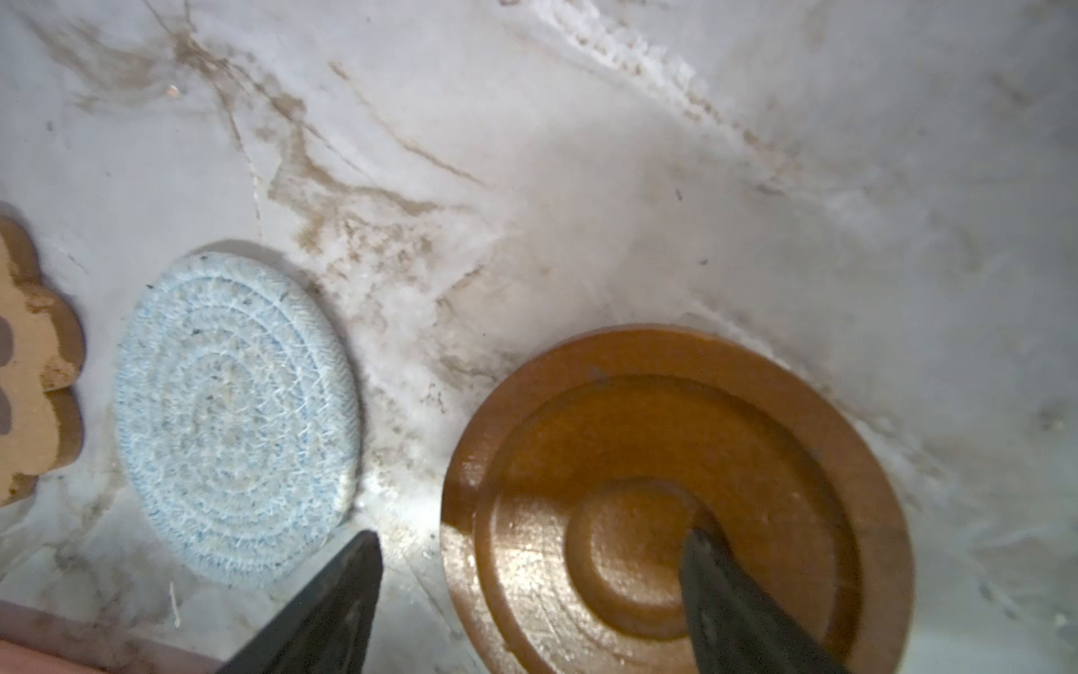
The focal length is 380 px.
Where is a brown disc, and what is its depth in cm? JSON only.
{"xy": [649, 433], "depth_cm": 9.2}
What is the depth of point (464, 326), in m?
0.11
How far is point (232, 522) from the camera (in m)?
0.13
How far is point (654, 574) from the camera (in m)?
0.10
